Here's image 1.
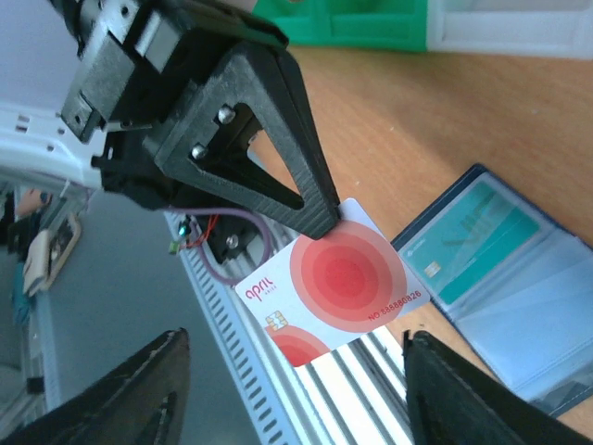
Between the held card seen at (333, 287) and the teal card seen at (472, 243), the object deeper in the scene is the teal card.
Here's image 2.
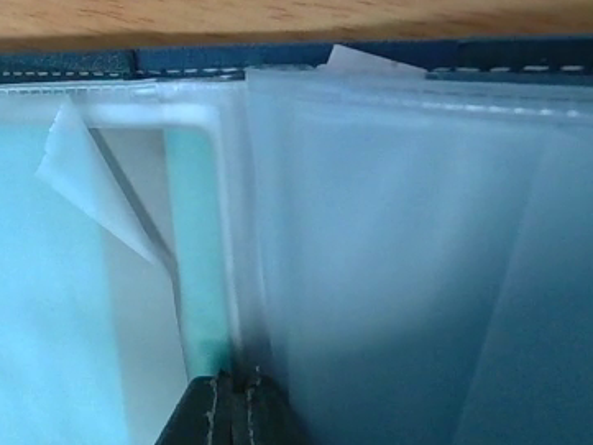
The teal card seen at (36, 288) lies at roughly 4 inches from the camera.
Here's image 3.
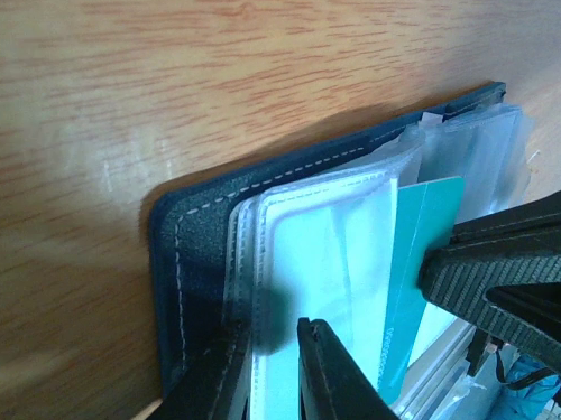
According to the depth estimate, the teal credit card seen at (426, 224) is 4 inches from the camera.
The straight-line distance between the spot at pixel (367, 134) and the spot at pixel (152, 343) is 3 inches.
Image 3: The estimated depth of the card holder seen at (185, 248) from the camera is 3 inches.
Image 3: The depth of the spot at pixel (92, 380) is 3 inches.
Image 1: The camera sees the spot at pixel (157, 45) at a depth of 5 inches.
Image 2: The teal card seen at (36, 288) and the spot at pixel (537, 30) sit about 3 inches from each other.
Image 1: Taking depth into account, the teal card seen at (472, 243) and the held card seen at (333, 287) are 6 inches apart.
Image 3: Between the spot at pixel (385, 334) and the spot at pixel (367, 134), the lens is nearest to the spot at pixel (367, 134).
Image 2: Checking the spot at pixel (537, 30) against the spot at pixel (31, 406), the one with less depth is the spot at pixel (537, 30).
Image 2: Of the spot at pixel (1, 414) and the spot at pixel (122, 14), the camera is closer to the spot at pixel (122, 14).
